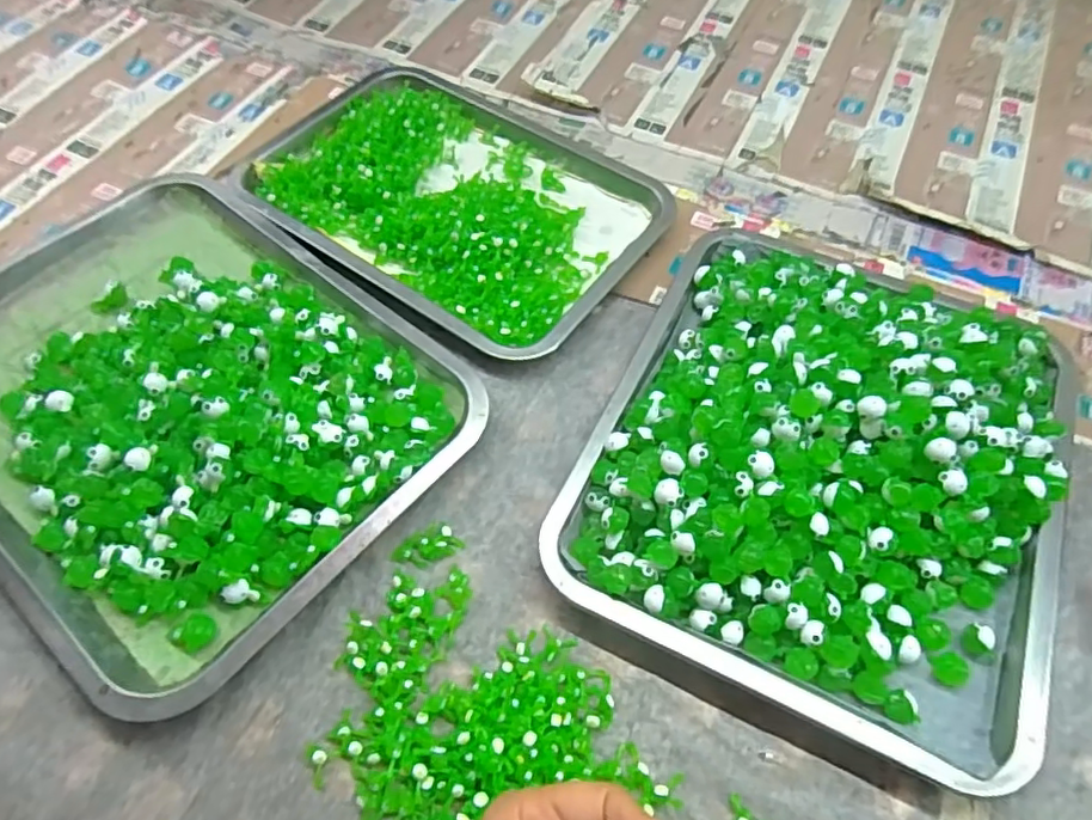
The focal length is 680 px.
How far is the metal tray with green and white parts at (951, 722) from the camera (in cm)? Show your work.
Edges: (557, 493), (1046, 755)
Physical size ≈ 32.9 cm
Size in the image = √((1046 − 557)² + (755 − 493)²) = 555 px
Depth = focal length × physical size / size in the image = 680 × 32.9 / 555 = 40.3 cm
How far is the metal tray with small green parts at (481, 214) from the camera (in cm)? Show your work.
Edges: (313, 113), (607, 295)
Physical size ≈ 27.2 cm
Size in the image = √((607 − 313)² + (295 − 113)²) = 346 px
Depth = focal length × physical size / size in the image = 680 × 27.2 / 346 = 53.5 cm
